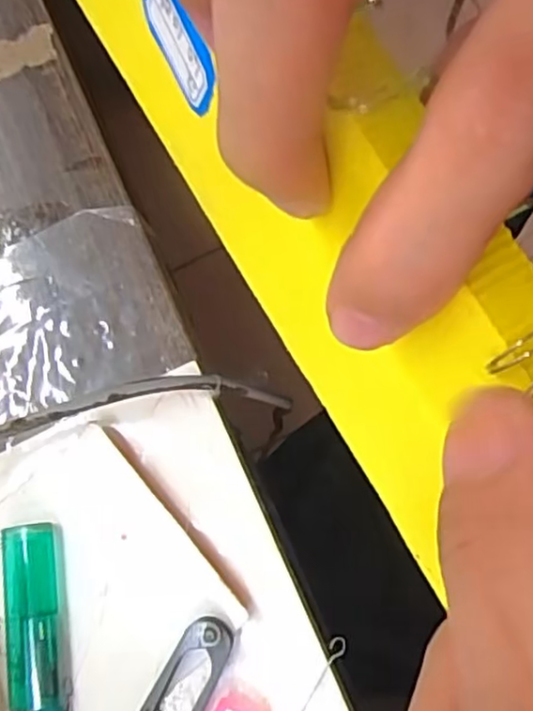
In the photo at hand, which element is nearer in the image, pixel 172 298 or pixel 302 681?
pixel 302 681

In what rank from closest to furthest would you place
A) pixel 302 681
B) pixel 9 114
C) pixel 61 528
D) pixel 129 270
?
pixel 302 681 < pixel 61 528 < pixel 129 270 < pixel 9 114

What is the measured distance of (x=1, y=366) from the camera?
11.02 inches

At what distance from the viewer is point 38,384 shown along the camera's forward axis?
274mm

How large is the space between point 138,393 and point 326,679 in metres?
0.12

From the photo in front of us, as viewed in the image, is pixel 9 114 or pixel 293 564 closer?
pixel 293 564

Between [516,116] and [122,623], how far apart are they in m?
0.22

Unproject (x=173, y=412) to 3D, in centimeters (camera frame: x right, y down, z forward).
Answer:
(-3.6, 2.3, 26.1)

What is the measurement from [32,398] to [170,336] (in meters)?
0.06

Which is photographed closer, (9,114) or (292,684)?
(292,684)

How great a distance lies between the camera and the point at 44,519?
0.26m

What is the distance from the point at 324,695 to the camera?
22.7 cm

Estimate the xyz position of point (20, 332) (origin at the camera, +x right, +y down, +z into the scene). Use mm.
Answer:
(-103, -9, 282)

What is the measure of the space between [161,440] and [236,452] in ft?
0.10

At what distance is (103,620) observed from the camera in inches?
9.65

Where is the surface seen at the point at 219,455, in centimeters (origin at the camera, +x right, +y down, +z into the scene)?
(-1.8, 3.9, 25.7)

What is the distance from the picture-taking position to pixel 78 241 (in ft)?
0.95

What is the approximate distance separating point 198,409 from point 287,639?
9.1 cm

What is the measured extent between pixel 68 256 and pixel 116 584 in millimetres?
137

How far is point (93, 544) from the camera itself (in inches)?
9.95

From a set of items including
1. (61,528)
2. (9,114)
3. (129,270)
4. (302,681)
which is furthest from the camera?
(9,114)

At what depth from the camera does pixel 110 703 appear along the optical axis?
236mm

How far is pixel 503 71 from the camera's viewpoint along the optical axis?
8.4 cm
